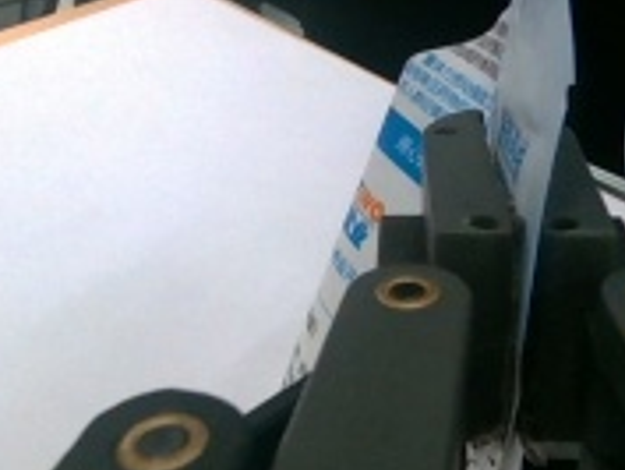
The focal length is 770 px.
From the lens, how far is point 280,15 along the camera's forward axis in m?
1.650

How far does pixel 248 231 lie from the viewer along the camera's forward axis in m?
0.405

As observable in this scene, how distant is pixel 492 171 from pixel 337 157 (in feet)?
1.207

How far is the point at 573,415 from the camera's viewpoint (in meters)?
0.086

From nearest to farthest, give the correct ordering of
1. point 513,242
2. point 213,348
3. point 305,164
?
point 513,242, point 213,348, point 305,164

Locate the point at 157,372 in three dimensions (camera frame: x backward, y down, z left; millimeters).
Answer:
(-334, 56, 62)

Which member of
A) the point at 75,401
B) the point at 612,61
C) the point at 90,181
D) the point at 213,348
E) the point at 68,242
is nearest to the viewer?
the point at 75,401

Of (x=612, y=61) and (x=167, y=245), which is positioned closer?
(x=167, y=245)

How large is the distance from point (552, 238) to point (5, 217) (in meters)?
0.351

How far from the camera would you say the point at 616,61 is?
1.288m

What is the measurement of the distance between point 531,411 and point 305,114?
0.416 metres

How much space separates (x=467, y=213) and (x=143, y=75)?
1.439 feet

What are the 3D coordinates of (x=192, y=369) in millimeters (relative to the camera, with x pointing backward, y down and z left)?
(-338, 56, 49)

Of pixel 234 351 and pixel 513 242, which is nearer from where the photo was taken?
pixel 513 242

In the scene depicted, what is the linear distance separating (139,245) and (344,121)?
16.6cm

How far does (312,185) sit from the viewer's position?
0.440m

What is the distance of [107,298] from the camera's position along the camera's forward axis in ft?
1.184

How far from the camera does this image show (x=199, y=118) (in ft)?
1.551

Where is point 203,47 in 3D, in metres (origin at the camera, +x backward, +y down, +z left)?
(-0.534, -0.128, 0.072)

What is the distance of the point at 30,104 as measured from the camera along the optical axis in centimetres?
45.9

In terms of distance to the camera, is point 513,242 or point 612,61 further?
point 612,61

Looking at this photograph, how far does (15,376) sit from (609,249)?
290mm

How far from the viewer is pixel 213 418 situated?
0.213 ft
